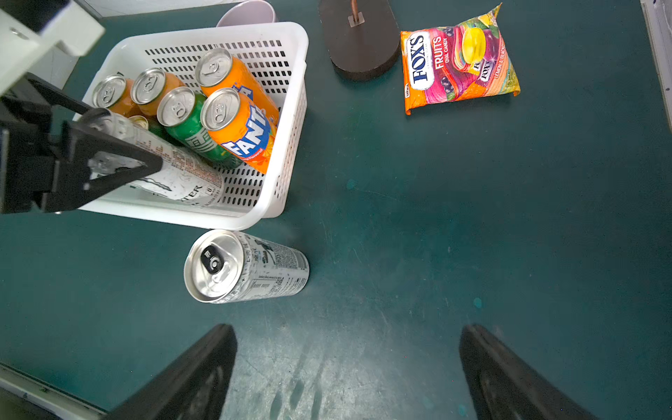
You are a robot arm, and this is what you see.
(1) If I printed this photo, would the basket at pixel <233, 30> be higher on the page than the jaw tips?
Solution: yes
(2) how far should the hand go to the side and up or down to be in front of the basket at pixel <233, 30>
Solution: 6.4 inches left / 5.8 inches up
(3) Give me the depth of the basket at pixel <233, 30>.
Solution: 13.4 inches
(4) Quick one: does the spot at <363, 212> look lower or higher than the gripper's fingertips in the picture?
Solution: higher
